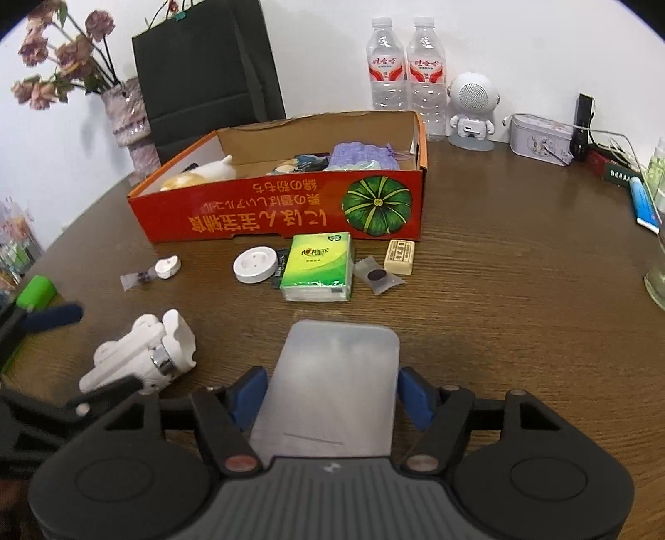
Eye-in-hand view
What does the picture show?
A black gripper with blue pads is at a dark wooden table that holds a frosted plastic case, a red open cardboard box and assorted small items, with water bottles and dried flowers behind.
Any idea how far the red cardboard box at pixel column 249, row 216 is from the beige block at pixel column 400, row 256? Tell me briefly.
Looks like 14.9 centimetres.
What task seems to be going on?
The gripper seems to be handling a frosted plastic case, perhaps to move it on the table.
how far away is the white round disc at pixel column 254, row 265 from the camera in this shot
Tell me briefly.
The camera is 26.5 centimetres from the white round disc at pixel column 254, row 265.
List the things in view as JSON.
["black gripper with blue pads", "frosted plastic case", "red open cardboard box", "green and yellow tissue pack", "round white lid", "small beige block", "small clear packet", "white plastic object", "two water bottles", "white figure-shaped device", "black paper bag", "vase of dried flowers", "blue and white tube", "wooden table"]
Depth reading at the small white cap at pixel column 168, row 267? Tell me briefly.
Its depth is about 28.5 centimetres.
